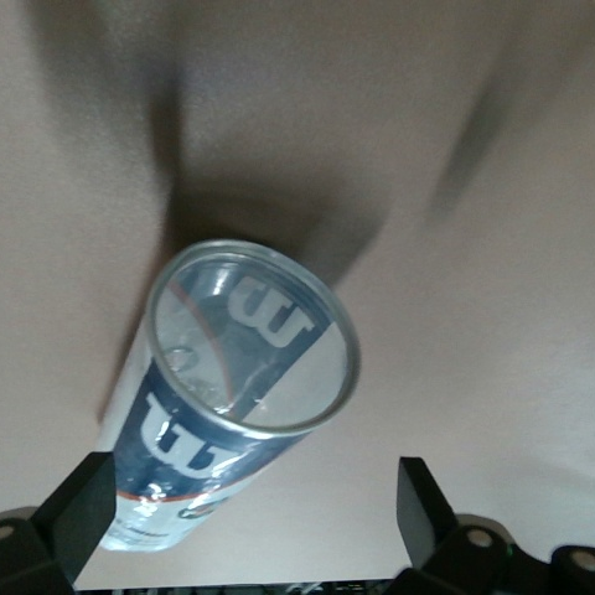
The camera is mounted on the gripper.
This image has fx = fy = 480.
Estimate the distance from the fingertips to the blue-and-white Wilson can at (242, 362). I need it in inches. Answer in a sentence.
Answer:
The blue-and-white Wilson can at (242, 362) is located 1.9 inches from the end effector's fingertips.
